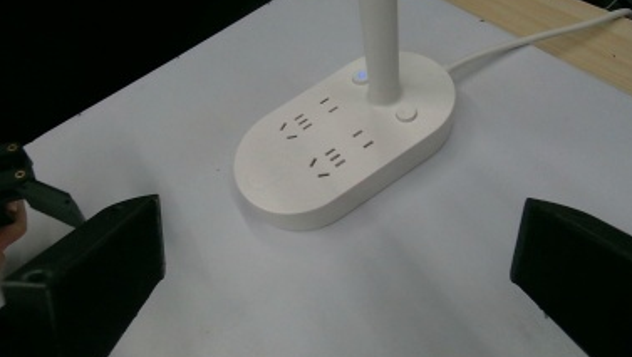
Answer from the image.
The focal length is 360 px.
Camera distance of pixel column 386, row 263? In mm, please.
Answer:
Estimated at 240 mm.
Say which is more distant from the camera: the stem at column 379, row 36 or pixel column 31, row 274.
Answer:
The stem at column 379, row 36 is further away.
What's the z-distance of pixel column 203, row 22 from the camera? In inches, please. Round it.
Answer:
Approximately 18 in.
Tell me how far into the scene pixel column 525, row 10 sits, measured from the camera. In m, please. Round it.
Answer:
0.37 m, roughly.
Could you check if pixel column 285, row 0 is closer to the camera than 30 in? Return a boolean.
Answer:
true
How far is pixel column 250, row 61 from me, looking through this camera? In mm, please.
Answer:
381 mm, roughly.
